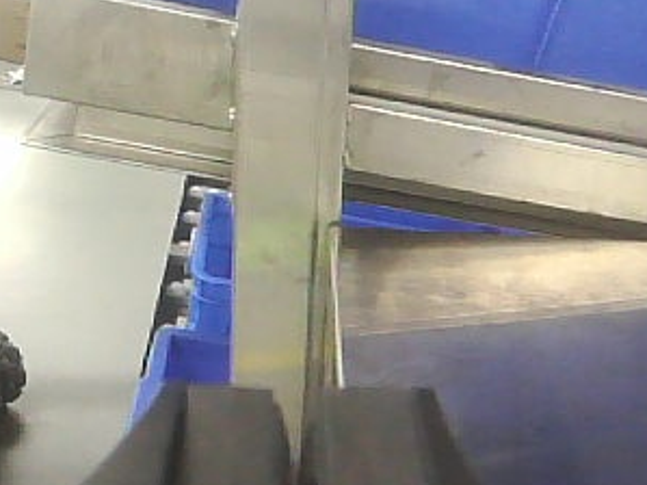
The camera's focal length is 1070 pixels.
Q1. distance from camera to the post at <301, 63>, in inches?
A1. Approximately 23 inches.

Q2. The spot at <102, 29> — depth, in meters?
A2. 0.61 meters, roughly.

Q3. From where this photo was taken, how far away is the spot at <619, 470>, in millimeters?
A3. Roughly 399 millimeters.

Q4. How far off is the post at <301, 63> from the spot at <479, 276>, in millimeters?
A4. Around 147 millimeters.

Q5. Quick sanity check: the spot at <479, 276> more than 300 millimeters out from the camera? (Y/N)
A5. Y

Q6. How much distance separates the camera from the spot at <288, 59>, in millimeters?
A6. The spot at <288, 59> sits about 573 millimeters away.

